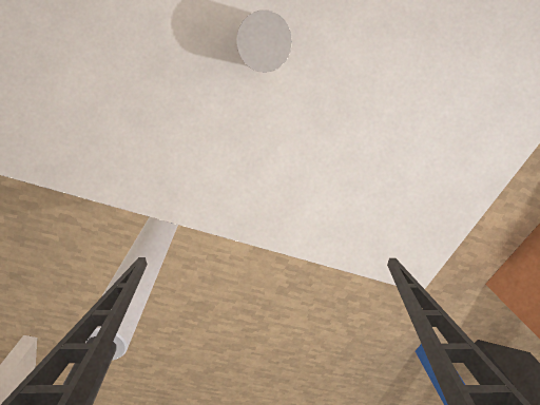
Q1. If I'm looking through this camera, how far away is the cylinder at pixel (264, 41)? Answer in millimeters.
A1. It's roughly 302 mm from the lens.

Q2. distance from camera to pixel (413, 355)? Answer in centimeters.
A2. Estimated at 193.1 cm.

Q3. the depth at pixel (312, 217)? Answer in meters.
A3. Looks like 0.478 m.

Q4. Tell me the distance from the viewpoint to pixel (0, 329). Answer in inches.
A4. 63.8 in, roughly.

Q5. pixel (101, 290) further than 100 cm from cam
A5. yes

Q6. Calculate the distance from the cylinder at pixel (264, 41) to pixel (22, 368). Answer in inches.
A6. About 83.3 in.

